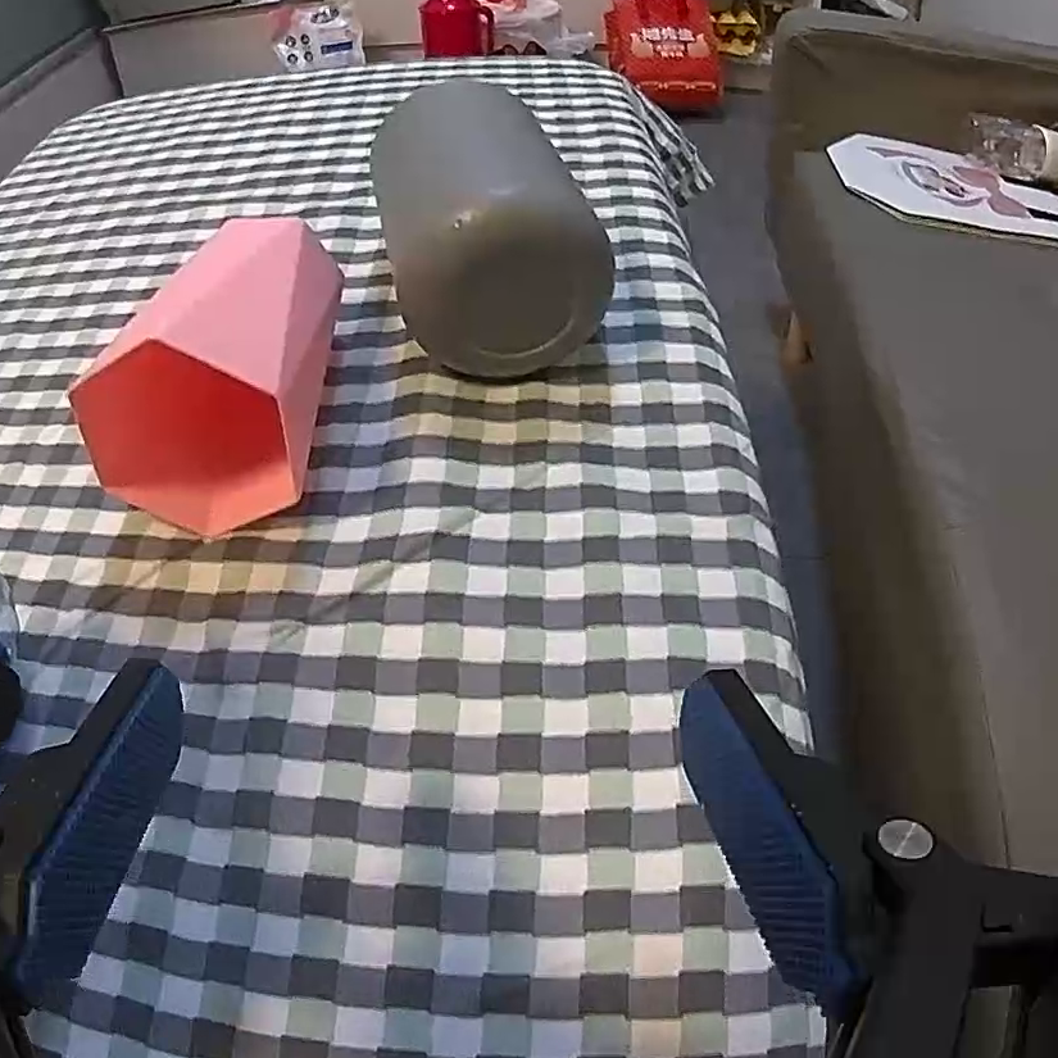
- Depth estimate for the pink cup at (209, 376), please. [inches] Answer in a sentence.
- Relative to the camera, the pink cup at (209, 376) sits at a depth of 7 in.
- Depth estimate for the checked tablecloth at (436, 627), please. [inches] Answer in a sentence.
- Relative to the camera, the checked tablecloth at (436, 627) sits at a depth of 8 in.
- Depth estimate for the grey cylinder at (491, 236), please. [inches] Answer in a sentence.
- Relative to the camera, the grey cylinder at (491, 236) sits at a depth of 9 in.
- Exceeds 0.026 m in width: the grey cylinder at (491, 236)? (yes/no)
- Yes
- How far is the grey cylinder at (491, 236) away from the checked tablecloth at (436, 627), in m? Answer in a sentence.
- Between the grey cylinder at (491, 236) and the checked tablecloth at (436, 627), the distance is 0.11 m.
